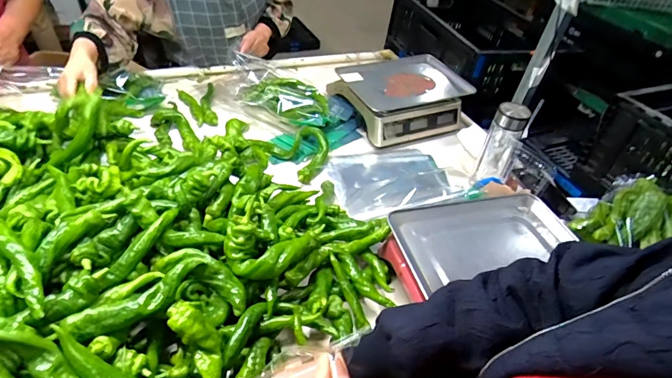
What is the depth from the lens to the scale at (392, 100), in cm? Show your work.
Edge pixels: (327, 85), (476, 90)
Actual size across the line of sight ≈ 43.5 cm
Size in pixels = √((476 - 327)² + (90 - 85)²) = 149 px
Focal length ≈ 390 px
Distance from the camera = focal length × actual size / size in pixels = 390 × 43.5 / 149 = 113.9 cm
